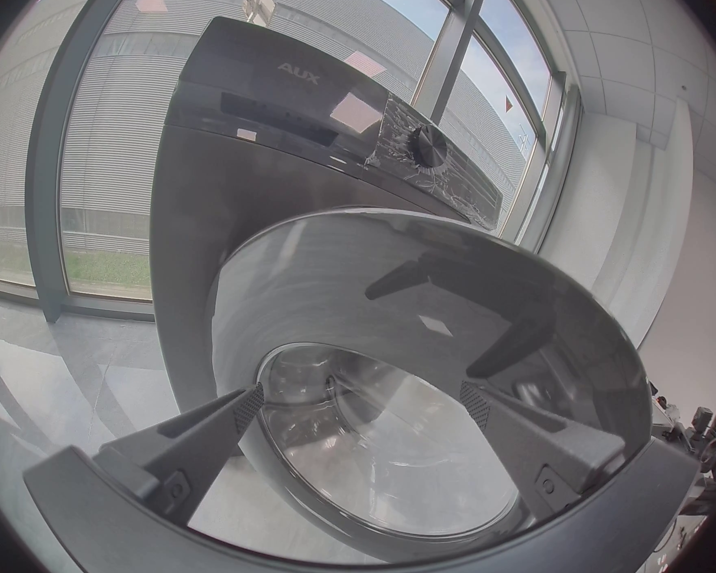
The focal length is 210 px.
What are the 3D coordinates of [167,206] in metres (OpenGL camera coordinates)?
(-0.181, 0.075, -0.149)

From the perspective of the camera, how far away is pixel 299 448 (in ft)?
1.729

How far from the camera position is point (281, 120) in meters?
0.158

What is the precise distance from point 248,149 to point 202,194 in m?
0.061

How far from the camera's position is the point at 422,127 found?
225 mm

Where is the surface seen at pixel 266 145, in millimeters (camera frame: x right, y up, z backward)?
(-86, 133, -166)

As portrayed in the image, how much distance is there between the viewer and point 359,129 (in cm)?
19.0

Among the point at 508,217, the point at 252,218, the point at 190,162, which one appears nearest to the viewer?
the point at 190,162

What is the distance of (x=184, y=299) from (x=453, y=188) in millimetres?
403

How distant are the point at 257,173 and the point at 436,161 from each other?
22.6cm

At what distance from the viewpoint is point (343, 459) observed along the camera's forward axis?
0.546 metres

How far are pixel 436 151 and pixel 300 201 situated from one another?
19.4 cm

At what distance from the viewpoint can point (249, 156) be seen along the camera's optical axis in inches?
6.47

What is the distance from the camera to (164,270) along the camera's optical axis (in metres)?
0.175

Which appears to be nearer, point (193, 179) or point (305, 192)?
point (193, 179)

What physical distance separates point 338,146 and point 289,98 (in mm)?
70

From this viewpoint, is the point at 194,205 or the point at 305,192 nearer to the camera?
the point at 194,205

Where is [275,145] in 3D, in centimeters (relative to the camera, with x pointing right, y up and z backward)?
(-7.9, 13.5, -17.0)

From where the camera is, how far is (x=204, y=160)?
0.147 metres

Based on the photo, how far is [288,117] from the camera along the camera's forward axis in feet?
0.516

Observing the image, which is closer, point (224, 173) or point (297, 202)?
point (224, 173)

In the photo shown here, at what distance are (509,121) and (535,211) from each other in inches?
38.48

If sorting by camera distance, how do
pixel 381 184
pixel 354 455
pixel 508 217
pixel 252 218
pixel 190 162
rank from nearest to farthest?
pixel 190 162
pixel 252 218
pixel 381 184
pixel 354 455
pixel 508 217
